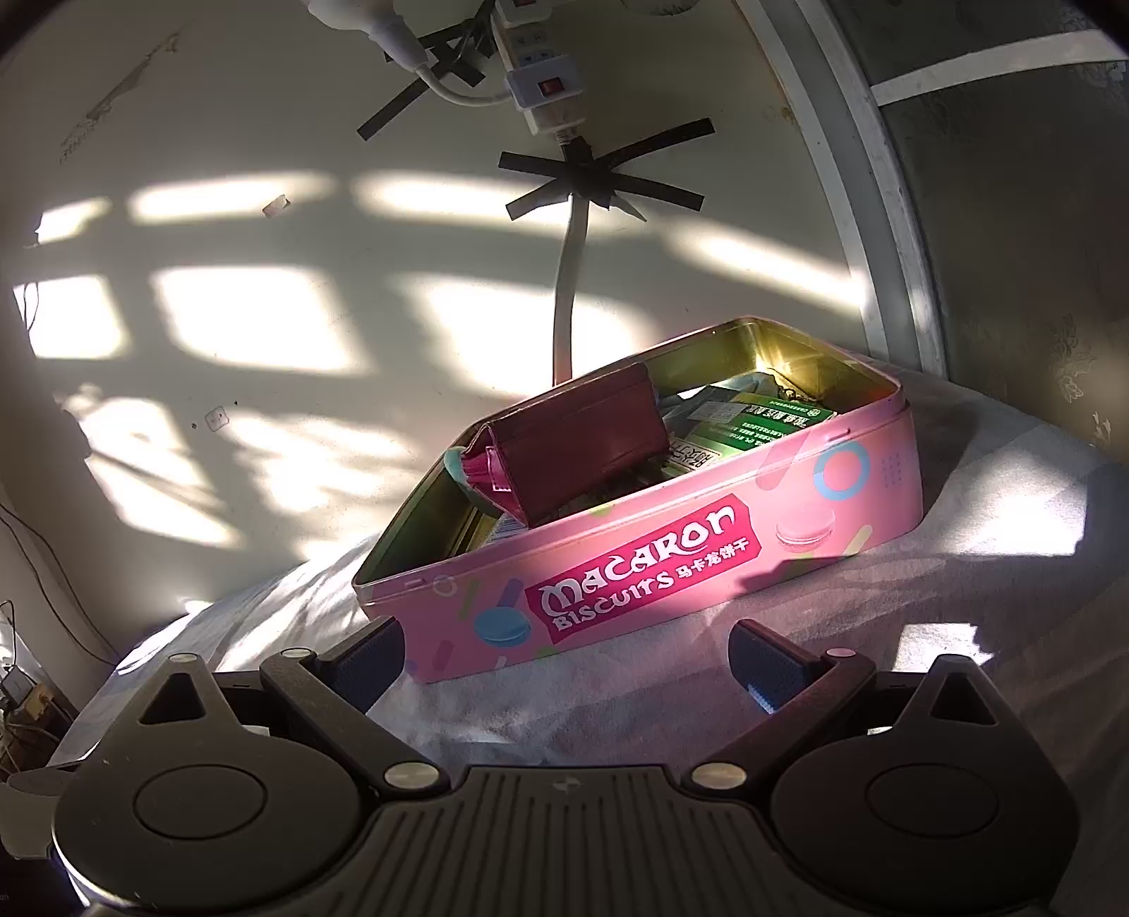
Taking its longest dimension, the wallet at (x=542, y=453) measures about 107 millimeters.
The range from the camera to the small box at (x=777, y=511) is 209 millimeters.
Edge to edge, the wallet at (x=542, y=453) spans 51 millimeters.
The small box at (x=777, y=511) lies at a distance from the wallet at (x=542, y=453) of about 110 millimeters.
